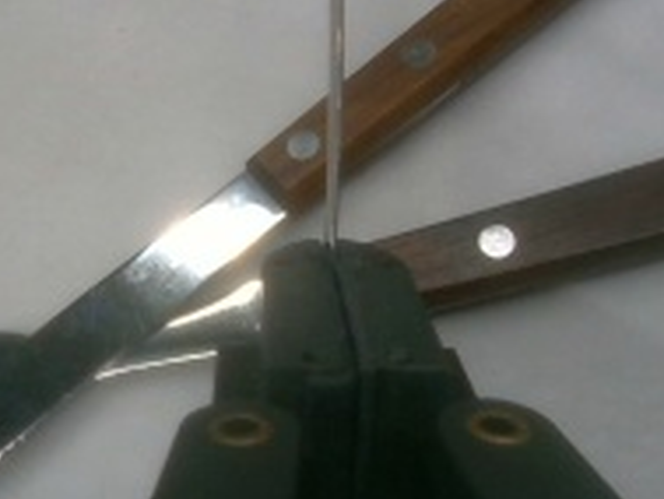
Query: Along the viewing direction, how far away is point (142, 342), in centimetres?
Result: It's roughly 13.4 cm from the lens.
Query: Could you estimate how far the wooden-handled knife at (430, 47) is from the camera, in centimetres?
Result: It's roughly 14.4 cm from the lens.
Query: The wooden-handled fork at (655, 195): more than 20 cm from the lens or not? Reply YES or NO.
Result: NO
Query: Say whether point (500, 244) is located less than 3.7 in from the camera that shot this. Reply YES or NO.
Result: NO
